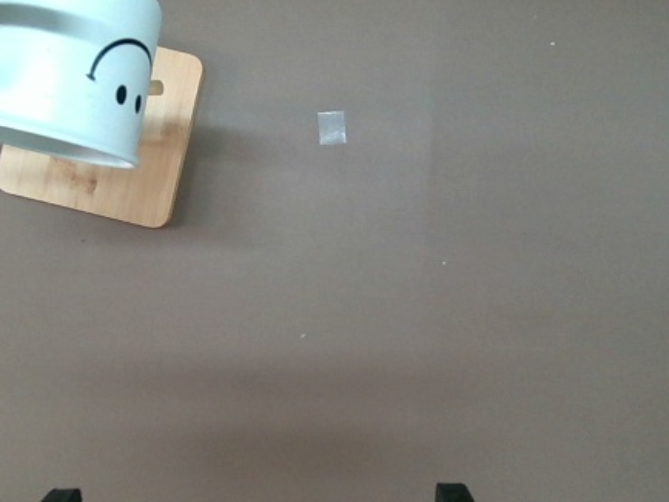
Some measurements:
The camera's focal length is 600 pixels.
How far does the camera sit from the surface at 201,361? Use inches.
About 21.4 inches.
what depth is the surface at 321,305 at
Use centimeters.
About 55.1 centimeters.
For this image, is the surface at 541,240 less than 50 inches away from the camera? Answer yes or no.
Yes.
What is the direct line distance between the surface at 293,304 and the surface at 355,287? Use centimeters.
About 5.9 centimeters.
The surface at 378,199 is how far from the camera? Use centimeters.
About 55.3 centimeters.
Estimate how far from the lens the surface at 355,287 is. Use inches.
About 21.8 inches.
